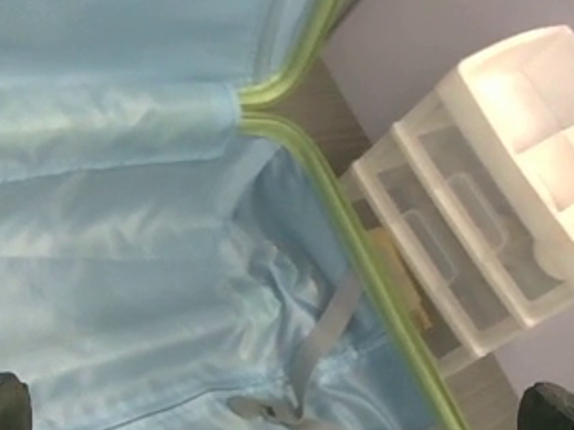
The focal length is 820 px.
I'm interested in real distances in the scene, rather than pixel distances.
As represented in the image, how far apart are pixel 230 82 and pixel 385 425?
12.69 inches

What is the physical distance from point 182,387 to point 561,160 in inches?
15.41

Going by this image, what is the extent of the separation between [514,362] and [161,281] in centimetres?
46.2

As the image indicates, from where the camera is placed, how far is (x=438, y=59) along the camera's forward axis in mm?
986

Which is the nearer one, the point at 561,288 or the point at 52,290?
the point at 52,290

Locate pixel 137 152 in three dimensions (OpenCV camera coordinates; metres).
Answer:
(-0.118, -0.048, 0.655)

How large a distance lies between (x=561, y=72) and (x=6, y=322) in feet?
1.91

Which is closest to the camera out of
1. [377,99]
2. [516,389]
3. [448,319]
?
[448,319]

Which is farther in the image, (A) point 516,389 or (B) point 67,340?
(A) point 516,389

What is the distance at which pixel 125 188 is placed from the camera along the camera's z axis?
69.8 cm

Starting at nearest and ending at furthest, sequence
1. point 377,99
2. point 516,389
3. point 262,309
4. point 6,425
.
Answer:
point 6,425
point 262,309
point 516,389
point 377,99

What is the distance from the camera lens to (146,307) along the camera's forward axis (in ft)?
2.24

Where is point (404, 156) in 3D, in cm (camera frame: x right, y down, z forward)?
(11.3, -5.5, 80.0)

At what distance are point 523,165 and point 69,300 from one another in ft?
1.32

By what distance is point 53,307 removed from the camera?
0.64m

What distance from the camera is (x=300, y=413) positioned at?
68.8 cm

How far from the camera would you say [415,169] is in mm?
795

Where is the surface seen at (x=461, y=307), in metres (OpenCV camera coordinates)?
(0.172, 0.092, 0.803)

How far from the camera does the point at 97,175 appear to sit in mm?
666

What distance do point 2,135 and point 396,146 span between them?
0.39 metres

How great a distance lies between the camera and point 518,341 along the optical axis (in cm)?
95.5

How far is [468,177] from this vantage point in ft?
2.49

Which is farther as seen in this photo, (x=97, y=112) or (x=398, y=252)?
(x=398, y=252)
